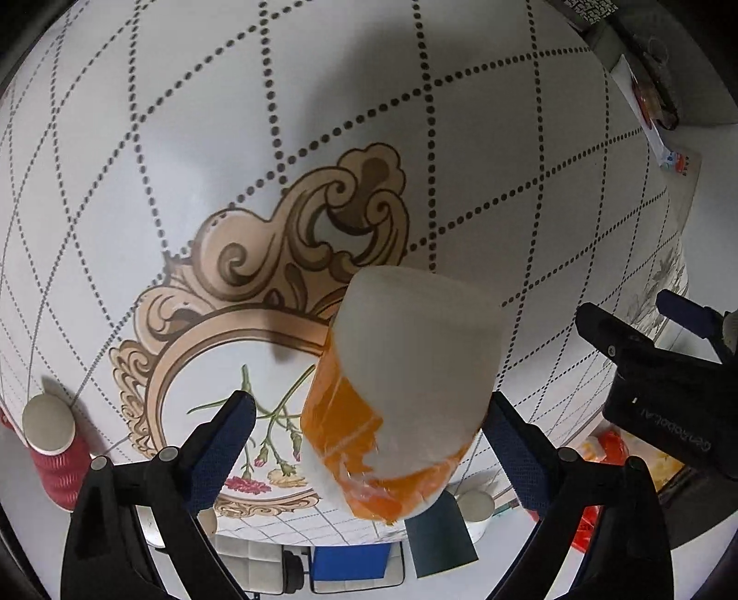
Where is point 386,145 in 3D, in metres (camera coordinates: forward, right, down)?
(0.100, 0.008, -0.068)

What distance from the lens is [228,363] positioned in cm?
13.5

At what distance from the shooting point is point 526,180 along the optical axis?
4.54 inches

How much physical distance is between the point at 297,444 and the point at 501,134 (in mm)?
217

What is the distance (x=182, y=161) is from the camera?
0.281 ft

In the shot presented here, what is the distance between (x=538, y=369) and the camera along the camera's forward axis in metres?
0.186

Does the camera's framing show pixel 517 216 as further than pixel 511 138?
Yes

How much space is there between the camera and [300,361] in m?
0.143

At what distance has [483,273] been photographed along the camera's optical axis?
0.138 meters

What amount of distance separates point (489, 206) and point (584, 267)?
0.095 m

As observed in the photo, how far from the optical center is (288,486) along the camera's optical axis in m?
0.203

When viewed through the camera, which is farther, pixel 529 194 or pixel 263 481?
pixel 263 481

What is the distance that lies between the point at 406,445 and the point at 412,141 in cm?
11.5

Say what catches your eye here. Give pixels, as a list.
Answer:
- orange band [342, 419]
- white dotted-grid table [139, 139]

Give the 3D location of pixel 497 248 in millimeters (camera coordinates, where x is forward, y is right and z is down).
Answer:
(132, 68, -34)

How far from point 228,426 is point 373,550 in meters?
0.974

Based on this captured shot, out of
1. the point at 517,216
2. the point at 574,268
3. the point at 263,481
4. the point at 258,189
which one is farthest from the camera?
the point at 263,481

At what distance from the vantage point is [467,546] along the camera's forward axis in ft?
0.527
